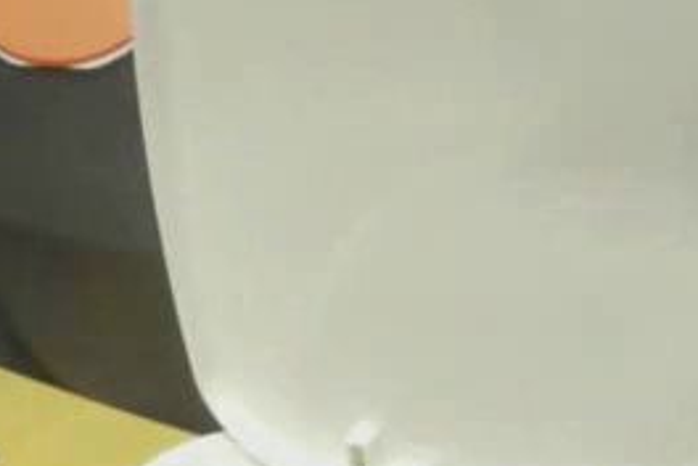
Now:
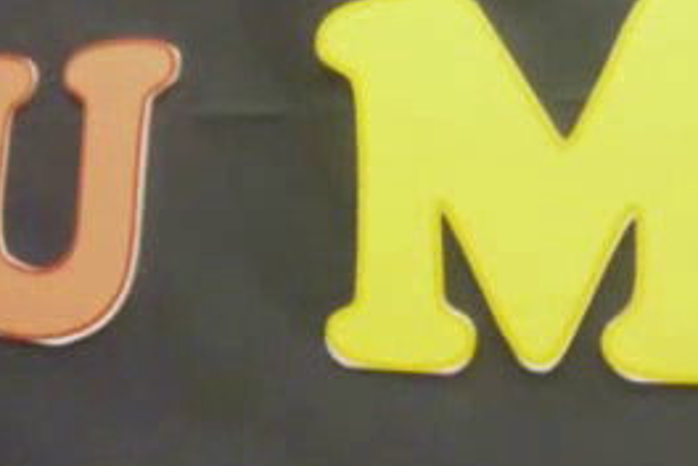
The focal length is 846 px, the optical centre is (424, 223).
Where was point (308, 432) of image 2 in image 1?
hidden
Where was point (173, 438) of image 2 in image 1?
hidden
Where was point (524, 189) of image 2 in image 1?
out of view
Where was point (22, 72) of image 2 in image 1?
out of view
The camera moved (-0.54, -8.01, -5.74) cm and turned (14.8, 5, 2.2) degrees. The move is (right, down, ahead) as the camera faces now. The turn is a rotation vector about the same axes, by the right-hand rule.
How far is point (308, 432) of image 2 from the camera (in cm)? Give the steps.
Match in image 1: hidden, so can't triangulate
Depth ≈ 62.2 cm
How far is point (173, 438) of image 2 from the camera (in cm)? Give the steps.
Match in image 1: hidden, so can't triangulate
Depth ≈ 65.7 cm
